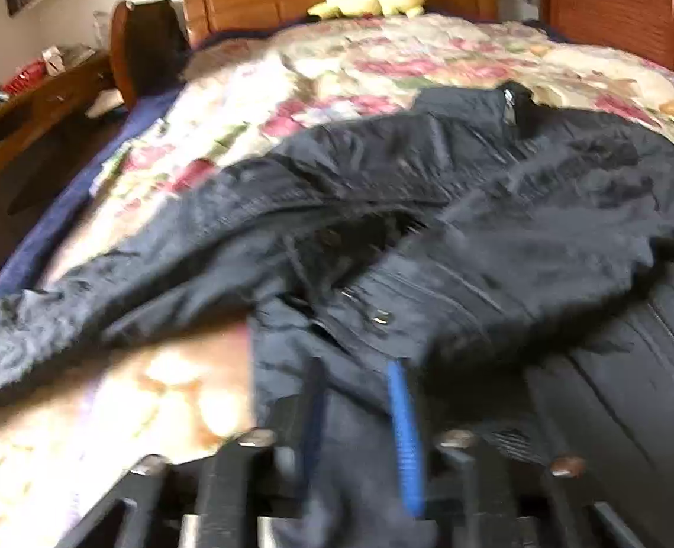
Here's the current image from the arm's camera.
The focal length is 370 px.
does the camera sit more than 200 centimeters from the spot at pixel (x=389, y=75)
No
How far away from the viewer does the spot at pixel (x=537, y=293) sit?
17.6 centimeters
Compute the depth of the spot at pixel (x=443, y=509) in camera coordinates.
6.3 centimeters
How far back from the lens is the spot at pixel (x=438, y=200)?
30.0 centimeters
What is the depth value of the spot at pixel (x=343, y=274)?
24.0 centimeters
Depth reading at the spot at pixel (x=535, y=408)?
15.0 centimeters
Please compute the straight-line distance between the spot at pixel (x=537, y=293) and the spot at pixel (x=535, y=408).
6.2 centimeters
